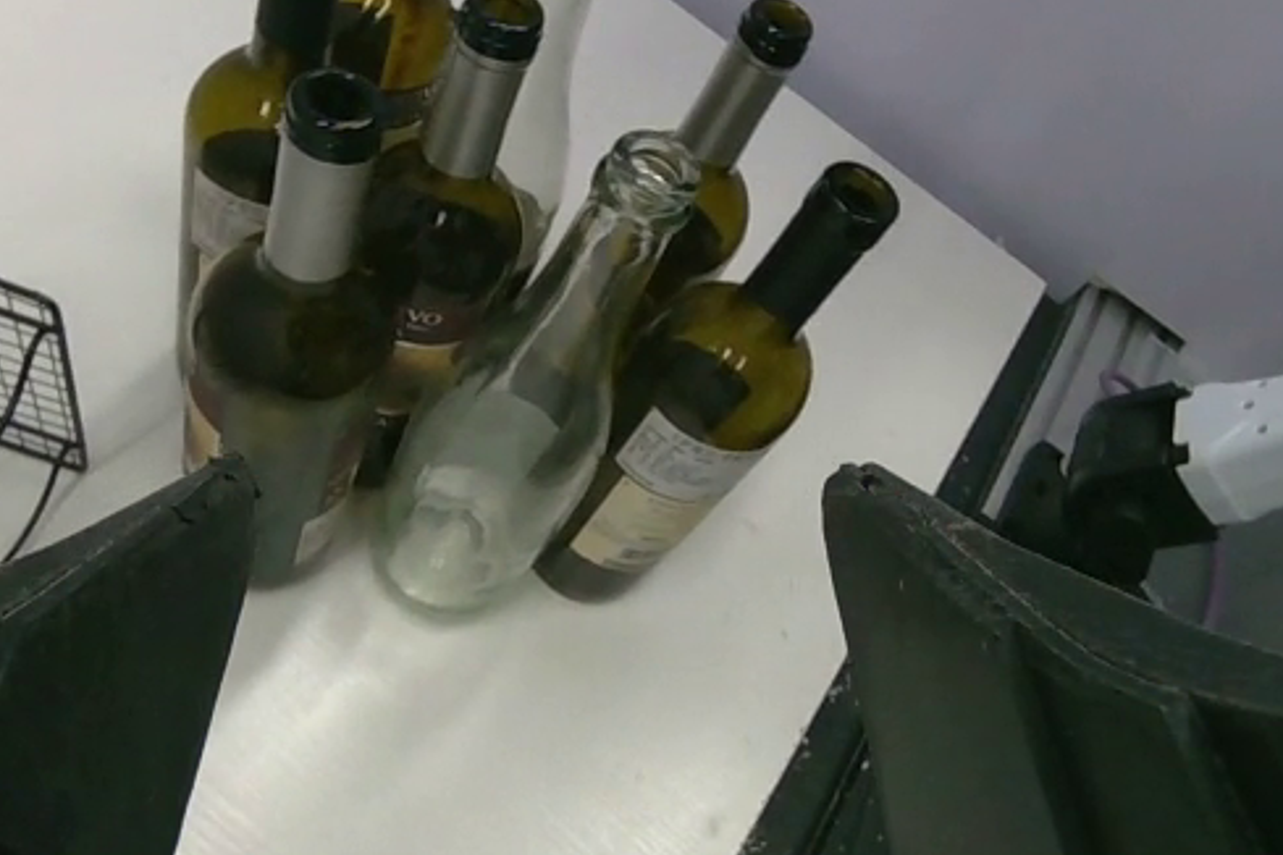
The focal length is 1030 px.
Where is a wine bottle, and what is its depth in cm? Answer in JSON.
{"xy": [292, 329], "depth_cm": 34.7}
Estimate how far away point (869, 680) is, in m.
0.131
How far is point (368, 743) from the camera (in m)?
0.478
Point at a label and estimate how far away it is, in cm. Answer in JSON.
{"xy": [675, 478], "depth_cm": 44.1}
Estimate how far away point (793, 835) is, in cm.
52.2
